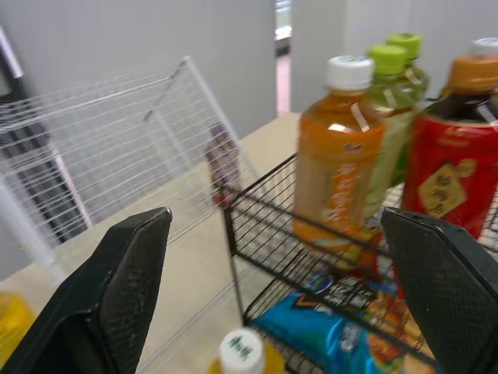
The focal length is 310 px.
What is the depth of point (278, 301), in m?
0.366
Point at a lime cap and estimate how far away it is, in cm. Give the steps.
Location: (408, 40)
Edges: (387, 40), (420, 47)
Apparent size = sqrt((420 - 387)^2 + (47 - 40)^2) = 34 px
Real size: about 2.9 cm
Distance from the camera = focal length * real size / apparent size = 310 * 2.9 / 34 = 26.4 cm
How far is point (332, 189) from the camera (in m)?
0.219
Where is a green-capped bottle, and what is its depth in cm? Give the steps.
Location: (393, 103)
Edges: (389, 187), (392, 45)
Apparent size = sqrt((392 - 389)^2 + (187 - 45)^2) = 142 px
Real size: about 11.9 cm
Distance from the camera = focal length * real size / apparent size = 310 * 11.9 / 142 = 26.0 cm
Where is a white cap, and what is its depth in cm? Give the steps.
Location: (350, 73)
Edges: (326, 71), (372, 74)
Apparent size = sqrt((372 - 326)^2 + (74 - 71)^2) = 46 px
Real size: about 2.9 cm
Distance from the camera = focal length * real size / apparent size = 310 * 2.9 / 46 = 19.5 cm
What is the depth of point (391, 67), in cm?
22.8
